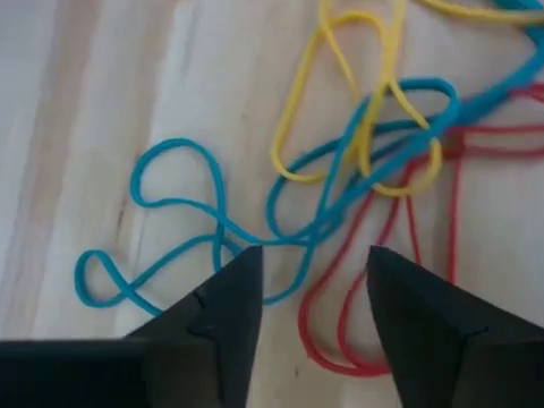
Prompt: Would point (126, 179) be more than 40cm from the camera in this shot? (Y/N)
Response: N

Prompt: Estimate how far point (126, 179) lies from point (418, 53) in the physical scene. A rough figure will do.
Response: 12cm

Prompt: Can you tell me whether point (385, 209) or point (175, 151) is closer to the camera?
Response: point (385, 209)

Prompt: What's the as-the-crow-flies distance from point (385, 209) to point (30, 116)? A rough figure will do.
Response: 18cm

